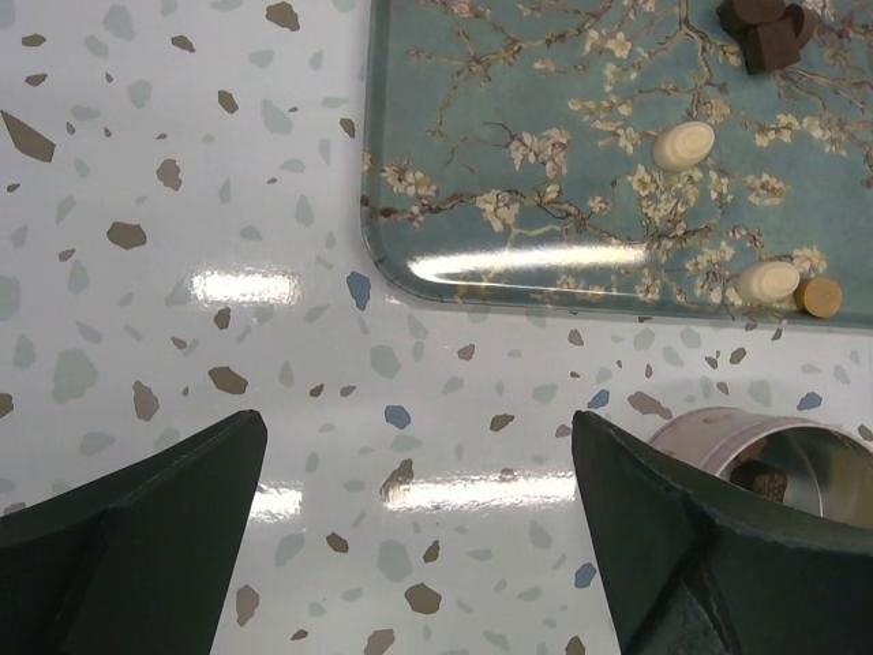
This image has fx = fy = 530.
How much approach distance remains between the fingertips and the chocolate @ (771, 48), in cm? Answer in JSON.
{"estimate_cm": 25.8}
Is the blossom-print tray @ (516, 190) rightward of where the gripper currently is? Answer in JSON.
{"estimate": true}
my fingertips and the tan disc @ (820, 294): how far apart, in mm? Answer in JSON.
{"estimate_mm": 301}
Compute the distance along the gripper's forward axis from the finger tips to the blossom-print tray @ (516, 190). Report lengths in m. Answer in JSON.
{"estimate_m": 0.185}
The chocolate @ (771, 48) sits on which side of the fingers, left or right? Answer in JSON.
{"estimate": "right"}
